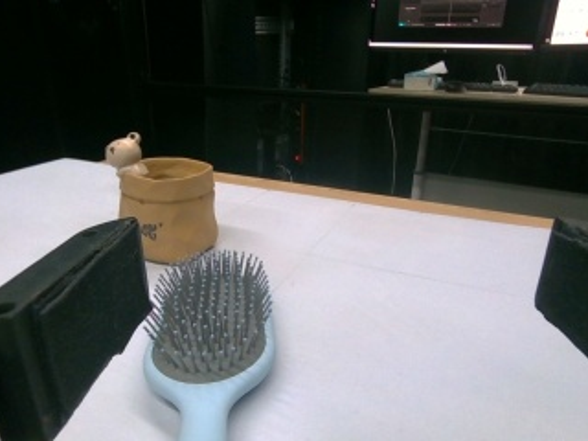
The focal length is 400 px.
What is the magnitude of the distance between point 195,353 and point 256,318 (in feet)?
0.122

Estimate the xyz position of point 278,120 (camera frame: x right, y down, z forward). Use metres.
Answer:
(-0.067, -0.445, 1.778)

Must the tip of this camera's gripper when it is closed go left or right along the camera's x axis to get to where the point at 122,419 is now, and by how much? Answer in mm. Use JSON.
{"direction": "left", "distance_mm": 96}

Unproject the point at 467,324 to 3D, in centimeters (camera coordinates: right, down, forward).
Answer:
(11.5, 6.9, 26.0)

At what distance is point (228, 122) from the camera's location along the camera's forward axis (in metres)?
1.559

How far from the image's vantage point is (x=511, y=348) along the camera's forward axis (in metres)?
0.237

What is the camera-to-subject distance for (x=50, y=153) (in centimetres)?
135.4

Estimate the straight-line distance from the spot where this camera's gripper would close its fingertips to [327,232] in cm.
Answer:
29.5

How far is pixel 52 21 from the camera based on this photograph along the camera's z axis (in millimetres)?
1298

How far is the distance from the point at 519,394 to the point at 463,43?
5.058 ft

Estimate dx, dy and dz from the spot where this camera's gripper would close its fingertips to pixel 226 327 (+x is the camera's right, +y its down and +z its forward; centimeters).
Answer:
(-4.8, 5.1, 10.2)

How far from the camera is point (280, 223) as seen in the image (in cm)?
42.8

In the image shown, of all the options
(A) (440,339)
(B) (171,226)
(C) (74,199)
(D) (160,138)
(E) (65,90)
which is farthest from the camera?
(D) (160,138)

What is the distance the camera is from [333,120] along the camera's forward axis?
1.710 metres

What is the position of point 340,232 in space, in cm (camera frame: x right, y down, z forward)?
(4.8, 1.2, 40.5)

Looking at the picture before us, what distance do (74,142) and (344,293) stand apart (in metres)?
1.431

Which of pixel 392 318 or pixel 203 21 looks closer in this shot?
pixel 392 318

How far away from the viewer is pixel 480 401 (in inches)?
7.92

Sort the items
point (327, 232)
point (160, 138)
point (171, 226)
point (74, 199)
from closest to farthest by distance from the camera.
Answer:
point (171, 226), point (327, 232), point (74, 199), point (160, 138)

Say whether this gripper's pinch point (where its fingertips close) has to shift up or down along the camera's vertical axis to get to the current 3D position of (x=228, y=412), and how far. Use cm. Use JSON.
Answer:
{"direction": "down", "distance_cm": 8.3}

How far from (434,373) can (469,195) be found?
162.0cm

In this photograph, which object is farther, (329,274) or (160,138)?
(160,138)

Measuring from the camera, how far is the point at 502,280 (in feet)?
1.019

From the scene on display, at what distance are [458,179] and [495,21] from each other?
606mm

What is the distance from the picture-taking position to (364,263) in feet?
1.115

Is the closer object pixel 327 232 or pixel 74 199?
pixel 327 232

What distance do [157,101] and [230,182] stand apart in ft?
3.721
